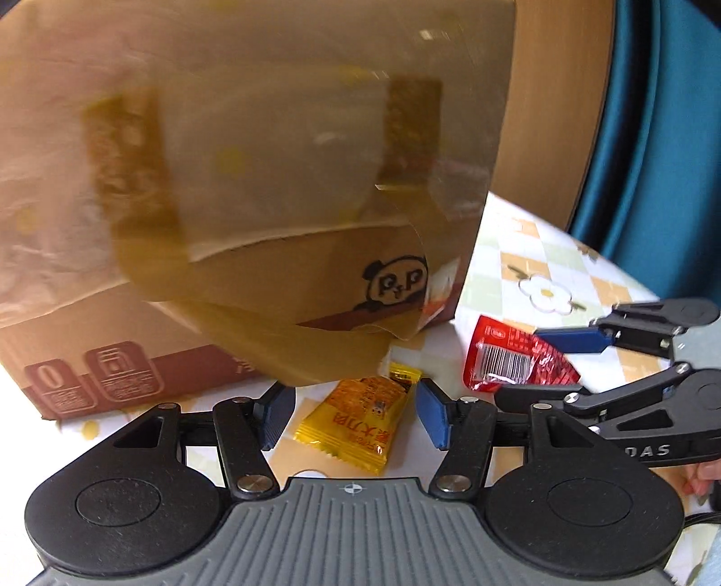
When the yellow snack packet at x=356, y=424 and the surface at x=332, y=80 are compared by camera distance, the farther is the yellow snack packet at x=356, y=424.
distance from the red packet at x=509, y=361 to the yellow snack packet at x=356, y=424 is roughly 4 inches
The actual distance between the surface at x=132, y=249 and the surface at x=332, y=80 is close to 3 inches.
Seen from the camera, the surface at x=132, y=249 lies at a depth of 4 inches.
